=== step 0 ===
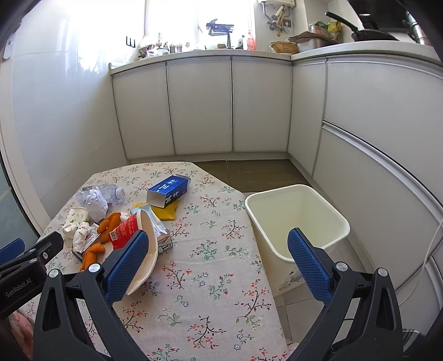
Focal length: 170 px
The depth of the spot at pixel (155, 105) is 98.3 centimeters.
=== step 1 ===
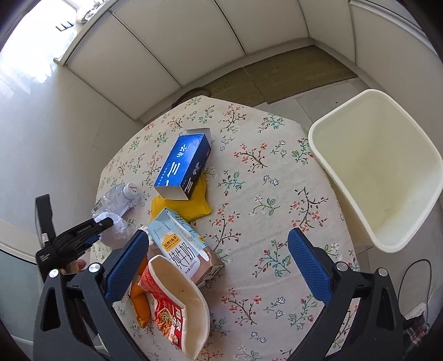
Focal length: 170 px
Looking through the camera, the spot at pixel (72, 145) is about 55.1 centimeters away.
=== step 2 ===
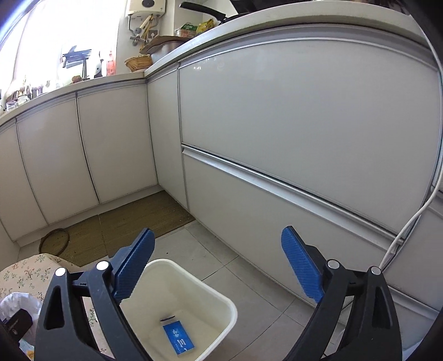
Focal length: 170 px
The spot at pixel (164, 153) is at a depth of 82.4 centimeters.
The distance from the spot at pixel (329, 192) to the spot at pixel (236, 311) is 27.3 centimeters.
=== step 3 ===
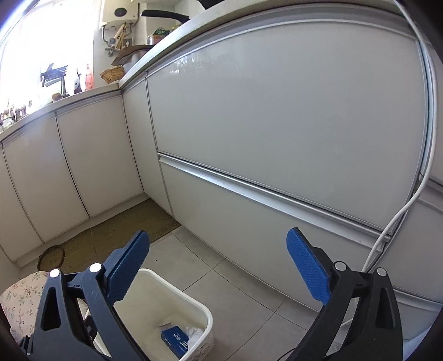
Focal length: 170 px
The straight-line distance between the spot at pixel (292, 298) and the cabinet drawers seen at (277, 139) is 43.3 centimeters.
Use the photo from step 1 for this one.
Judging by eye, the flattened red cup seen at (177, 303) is 14.7 centimeters from the camera.
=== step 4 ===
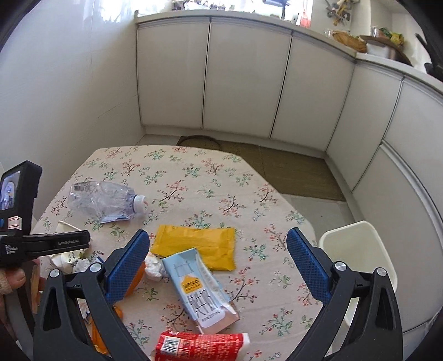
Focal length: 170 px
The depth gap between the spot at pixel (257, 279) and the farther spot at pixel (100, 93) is 30.0 centimeters.
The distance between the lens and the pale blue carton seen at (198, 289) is 18.9 centimeters.
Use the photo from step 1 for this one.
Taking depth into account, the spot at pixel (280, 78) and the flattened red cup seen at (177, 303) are 87.0 centimeters apart.
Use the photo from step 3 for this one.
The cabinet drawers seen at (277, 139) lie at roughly 26.5 centimeters from the camera.
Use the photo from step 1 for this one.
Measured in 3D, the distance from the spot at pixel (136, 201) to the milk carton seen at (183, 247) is 19.4 centimeters.
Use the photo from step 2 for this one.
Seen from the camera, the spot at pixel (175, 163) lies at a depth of 75.2 centimeters.
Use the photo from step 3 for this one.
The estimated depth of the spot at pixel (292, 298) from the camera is 37.9 centimeters.
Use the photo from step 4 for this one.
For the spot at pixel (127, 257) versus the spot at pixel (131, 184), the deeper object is the spot at pixel (131, 184).
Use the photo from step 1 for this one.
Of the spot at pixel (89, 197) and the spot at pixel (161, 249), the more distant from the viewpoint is the spot at pixel (89, 197).
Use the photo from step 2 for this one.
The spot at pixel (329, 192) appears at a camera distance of 26.7 centimeters.
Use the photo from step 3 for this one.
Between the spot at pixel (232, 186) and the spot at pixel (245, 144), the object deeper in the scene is the spot at pixel (232, 186).
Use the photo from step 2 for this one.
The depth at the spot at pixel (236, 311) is 23.7 centimeters.
